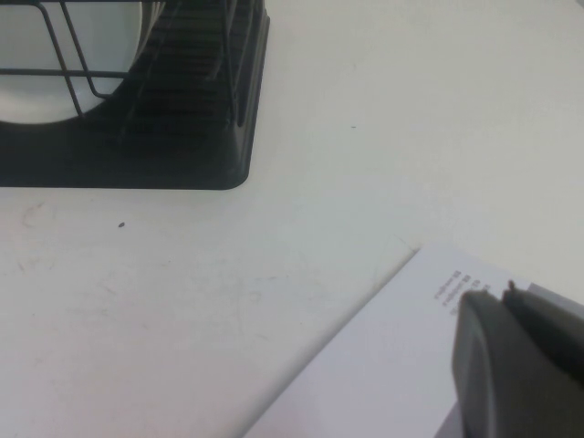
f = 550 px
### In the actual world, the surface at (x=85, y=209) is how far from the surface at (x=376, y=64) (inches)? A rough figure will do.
Best guess: 11 in.

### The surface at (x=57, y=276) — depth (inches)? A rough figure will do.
Roughly 12 in.

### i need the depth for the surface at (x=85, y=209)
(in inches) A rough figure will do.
Looks like 14 in.

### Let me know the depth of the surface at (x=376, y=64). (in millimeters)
It's 495 mm away.

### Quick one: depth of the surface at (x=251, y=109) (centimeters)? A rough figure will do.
About 41 cm from the camera.

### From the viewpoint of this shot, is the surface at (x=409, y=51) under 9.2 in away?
No

